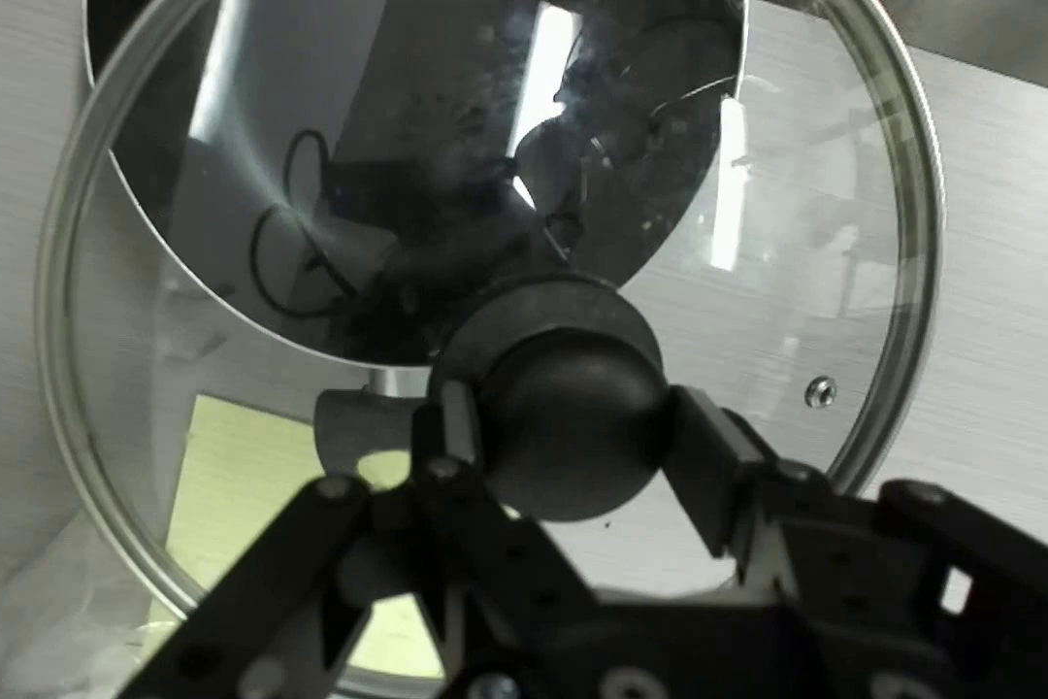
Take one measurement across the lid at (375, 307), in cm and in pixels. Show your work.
Actual size ≈ 26.1 cm
Edge pixels: (38, 307), (932, 307)
Apparent size = 932 - 38 = 894 px
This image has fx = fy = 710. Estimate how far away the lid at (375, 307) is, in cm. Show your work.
Distance = focal length × actual size / apparent size = 710 × 26.1 / 894 = 20.7 cm
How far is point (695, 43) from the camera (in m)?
0.194
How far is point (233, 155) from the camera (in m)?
0.188
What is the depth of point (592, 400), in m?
0.157
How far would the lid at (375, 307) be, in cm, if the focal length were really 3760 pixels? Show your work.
Distance = focal length × actual size / apparent size = 3760 × 26.1 / 894 = 109.8 cm
